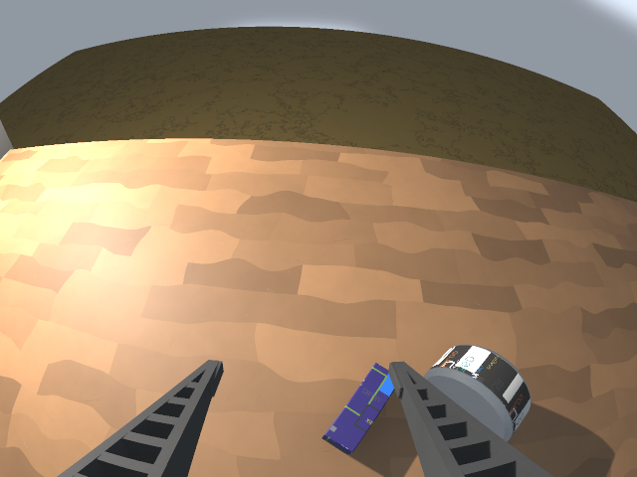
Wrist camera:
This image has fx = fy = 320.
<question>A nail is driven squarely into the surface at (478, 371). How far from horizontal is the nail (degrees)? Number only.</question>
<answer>65</answer>
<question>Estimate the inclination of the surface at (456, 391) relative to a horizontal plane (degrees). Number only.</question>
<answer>90</answer>
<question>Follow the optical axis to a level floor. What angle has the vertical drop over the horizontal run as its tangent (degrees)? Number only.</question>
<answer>49</answer>
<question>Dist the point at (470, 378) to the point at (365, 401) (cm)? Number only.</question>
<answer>8.0</answer>
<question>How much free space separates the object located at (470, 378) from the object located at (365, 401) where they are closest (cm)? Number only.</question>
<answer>1.7</answer>
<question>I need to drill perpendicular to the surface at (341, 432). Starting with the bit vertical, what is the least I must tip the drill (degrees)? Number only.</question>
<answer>0</answer>
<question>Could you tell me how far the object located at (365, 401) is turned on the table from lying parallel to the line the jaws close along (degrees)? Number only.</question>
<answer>53</answer>
